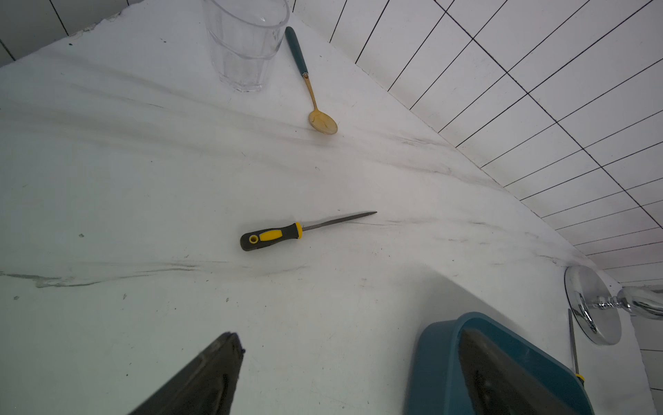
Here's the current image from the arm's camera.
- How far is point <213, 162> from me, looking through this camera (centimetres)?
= 24.3
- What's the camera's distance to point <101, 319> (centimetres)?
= 16.8
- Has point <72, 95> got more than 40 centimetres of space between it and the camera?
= no
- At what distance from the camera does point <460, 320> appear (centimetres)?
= 23.8
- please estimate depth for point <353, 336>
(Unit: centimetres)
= 24.8
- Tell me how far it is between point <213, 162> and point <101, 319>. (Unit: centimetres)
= 14.7
